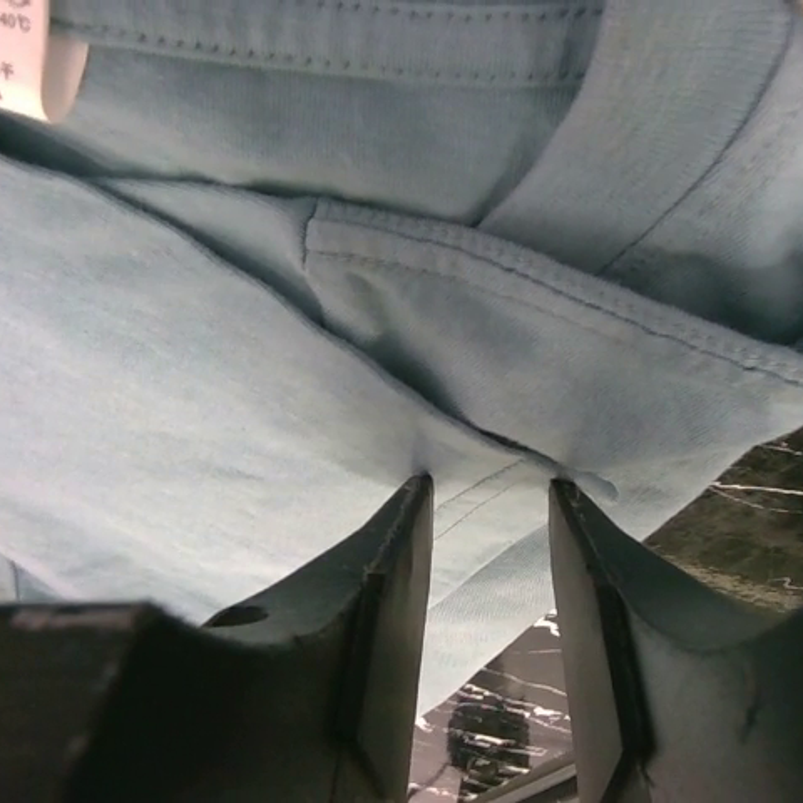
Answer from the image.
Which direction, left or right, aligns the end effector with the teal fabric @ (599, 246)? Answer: right
